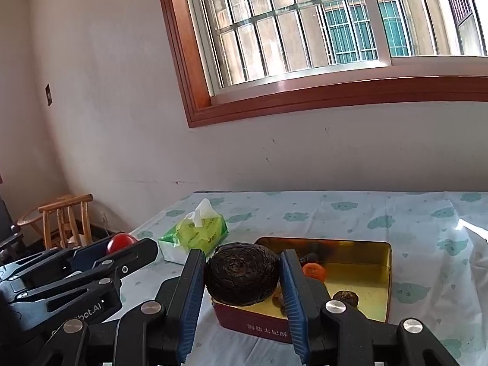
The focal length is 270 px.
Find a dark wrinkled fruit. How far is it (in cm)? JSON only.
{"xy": [241, 275], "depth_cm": 11.1}
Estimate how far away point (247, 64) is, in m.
1.065
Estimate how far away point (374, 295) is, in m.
0.337
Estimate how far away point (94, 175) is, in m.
1.845
